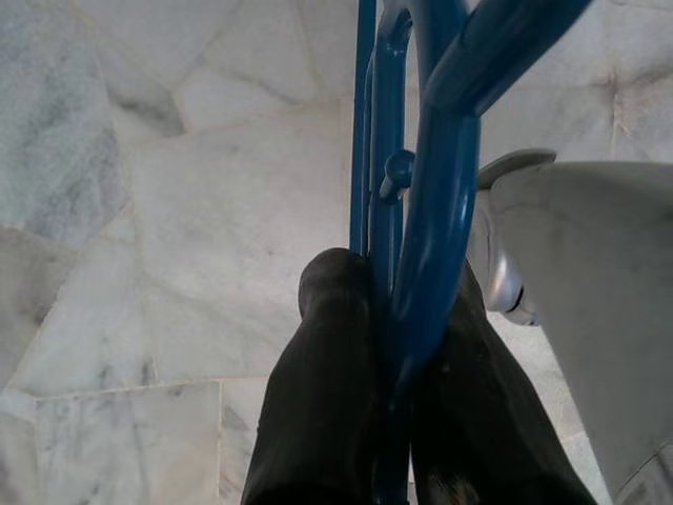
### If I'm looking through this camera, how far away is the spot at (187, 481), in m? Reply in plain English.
The camera sees the spot at (187, 481) at a depth of 0.813 m.

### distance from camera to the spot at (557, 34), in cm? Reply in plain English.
The range from the camera to the spot at (557, 34) is 5.8 cm.

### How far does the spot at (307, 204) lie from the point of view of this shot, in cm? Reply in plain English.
The estimated depth of the spot at (307, 204) from the camera is 66.6 cm.

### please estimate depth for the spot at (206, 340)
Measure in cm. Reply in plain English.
The range from the camera to the spot at (206, 340) is 73.5 cm.

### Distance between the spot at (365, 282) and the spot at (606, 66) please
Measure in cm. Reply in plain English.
The distance separating the spot at (365, 282) and the spot at (606, 66) is roughly 68.7 cm.

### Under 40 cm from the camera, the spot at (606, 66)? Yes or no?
no

